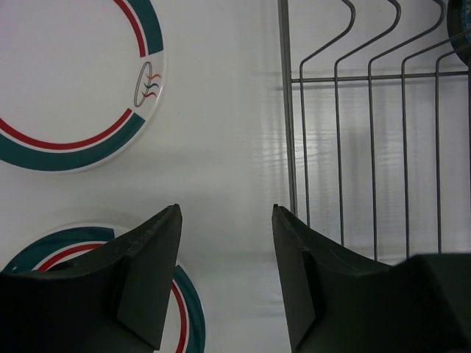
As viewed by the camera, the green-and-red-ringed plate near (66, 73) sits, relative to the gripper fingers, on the left.
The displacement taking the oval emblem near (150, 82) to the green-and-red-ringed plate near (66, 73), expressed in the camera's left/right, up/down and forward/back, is 8 centimetres to the left, 1 centimetre up and 0 centimetres forward.
